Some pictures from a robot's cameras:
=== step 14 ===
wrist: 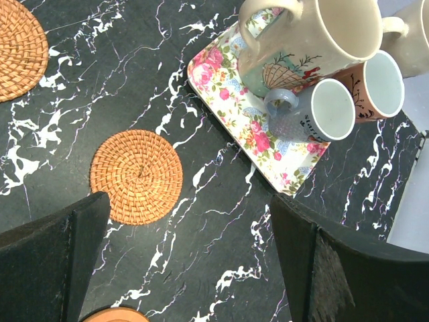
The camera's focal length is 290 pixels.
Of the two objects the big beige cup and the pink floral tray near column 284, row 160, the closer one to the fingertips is the pink floral tray.
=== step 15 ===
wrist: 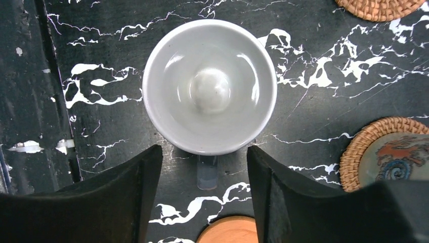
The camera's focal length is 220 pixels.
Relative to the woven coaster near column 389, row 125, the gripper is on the left.
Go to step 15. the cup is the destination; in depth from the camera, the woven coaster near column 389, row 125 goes closer
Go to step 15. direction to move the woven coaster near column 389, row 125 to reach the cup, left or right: left
